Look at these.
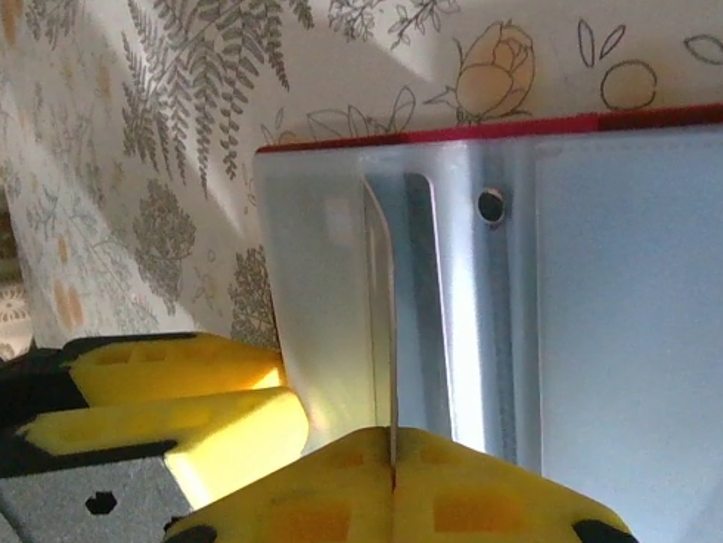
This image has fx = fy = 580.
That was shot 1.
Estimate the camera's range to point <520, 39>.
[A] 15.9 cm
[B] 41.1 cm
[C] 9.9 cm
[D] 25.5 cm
C
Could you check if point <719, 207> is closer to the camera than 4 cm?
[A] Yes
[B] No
B
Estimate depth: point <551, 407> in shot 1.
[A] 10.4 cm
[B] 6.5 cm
A
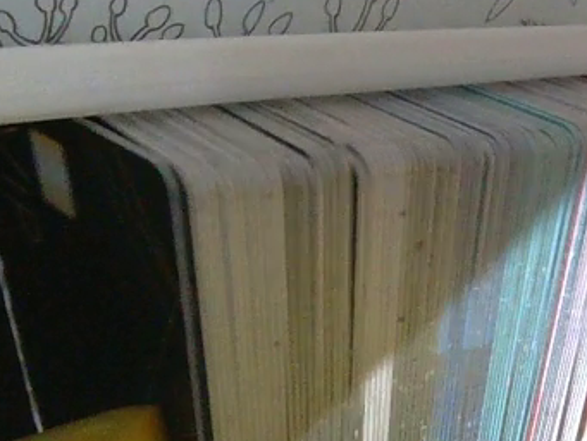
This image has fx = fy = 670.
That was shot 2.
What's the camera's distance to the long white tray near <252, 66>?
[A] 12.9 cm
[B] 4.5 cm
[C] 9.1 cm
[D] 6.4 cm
C
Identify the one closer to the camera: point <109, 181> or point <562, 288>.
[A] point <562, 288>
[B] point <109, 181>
B
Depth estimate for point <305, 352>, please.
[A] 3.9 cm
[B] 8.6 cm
B
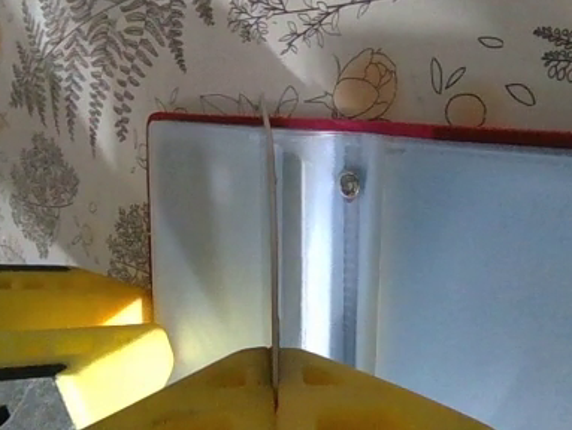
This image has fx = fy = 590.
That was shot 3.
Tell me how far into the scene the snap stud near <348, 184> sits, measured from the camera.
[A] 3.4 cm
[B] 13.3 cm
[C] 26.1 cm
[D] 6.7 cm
B
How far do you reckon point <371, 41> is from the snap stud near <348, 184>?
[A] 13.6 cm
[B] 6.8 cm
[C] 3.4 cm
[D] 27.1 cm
C
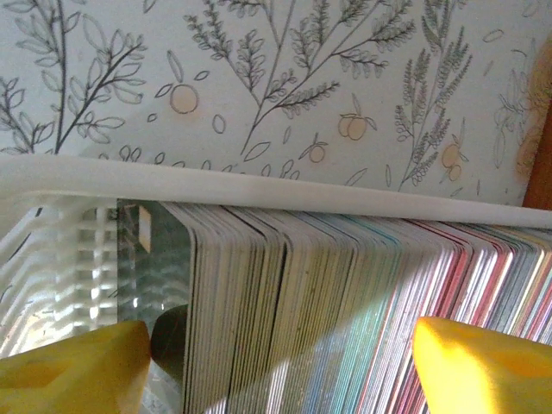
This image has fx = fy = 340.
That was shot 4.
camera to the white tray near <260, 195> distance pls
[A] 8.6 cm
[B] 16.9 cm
A
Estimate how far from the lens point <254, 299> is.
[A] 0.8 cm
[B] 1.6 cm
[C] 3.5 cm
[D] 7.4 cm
D
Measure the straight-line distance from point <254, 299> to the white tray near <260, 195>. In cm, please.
2.6 cm
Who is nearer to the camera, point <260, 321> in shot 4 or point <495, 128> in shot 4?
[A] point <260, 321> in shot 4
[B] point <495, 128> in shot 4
A
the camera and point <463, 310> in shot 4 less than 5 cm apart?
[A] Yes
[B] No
B
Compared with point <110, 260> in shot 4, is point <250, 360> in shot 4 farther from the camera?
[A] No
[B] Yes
A
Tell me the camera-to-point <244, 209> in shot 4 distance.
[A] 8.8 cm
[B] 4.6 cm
A
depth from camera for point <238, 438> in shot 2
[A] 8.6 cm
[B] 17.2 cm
A
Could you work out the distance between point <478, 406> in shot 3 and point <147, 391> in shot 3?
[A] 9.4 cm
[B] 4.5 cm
A
